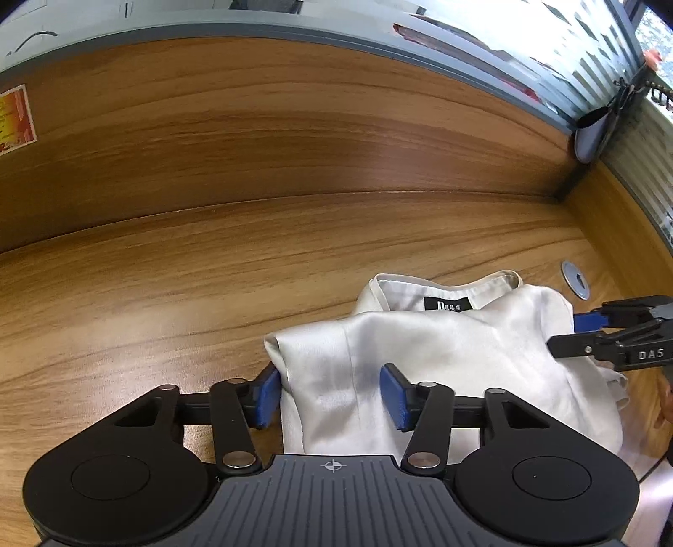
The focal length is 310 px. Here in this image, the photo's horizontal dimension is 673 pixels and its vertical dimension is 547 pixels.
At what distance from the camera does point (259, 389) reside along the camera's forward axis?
10.1cm

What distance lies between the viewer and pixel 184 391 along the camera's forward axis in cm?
14.0

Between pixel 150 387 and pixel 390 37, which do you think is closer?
pixel 150 387

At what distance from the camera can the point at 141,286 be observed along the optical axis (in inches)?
6.55

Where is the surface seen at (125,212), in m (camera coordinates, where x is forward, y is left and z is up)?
(0.177, 0.143, 0.050)

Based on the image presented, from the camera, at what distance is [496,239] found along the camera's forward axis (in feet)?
0.979

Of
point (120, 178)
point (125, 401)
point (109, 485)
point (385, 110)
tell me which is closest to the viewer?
point (109, 485)

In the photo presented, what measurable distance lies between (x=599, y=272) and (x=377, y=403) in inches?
18.06

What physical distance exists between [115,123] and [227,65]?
7.2cm

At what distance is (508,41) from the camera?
201mm

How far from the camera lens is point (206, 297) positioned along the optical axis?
17.6 cm

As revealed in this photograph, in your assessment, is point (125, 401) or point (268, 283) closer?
point (125, 401)

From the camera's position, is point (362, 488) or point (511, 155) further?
point (511, 155)

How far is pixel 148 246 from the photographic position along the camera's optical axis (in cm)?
18.3

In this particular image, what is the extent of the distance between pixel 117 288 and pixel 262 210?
119 millimetres

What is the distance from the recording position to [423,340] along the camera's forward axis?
6.21 inches

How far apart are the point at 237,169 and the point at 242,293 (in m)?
0.088

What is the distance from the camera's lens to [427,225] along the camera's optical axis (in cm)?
27.2

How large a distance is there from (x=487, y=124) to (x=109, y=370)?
0.376 metres

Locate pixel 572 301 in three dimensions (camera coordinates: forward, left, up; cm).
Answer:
(28.9, -27.7, -1.8)

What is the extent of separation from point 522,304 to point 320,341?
0.145 metres

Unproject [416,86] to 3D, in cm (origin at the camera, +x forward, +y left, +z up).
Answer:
(20.8, -6.5, 15.9)

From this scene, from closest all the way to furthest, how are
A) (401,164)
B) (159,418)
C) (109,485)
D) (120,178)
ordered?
(109,485) → (159,418) → (120,178) → (401,164)
